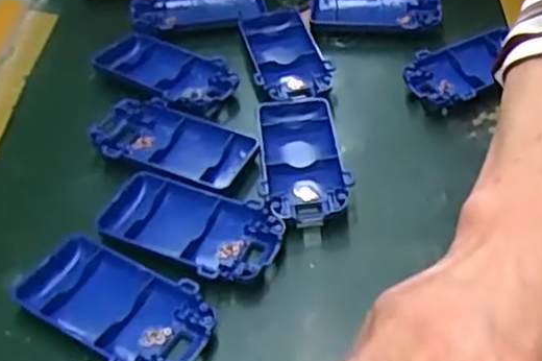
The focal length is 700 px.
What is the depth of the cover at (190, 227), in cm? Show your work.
Opposite edges: (108, 203), (277, 255)
Real span ~ 9.3 cm
Span in pixels = sqrt((277 - 108)**2 + (255 - 203)**2) = 177 px
Distance from the camera = focal length * real span / span in pixels = 700 * 9.3 / 177 = 36.8 cm
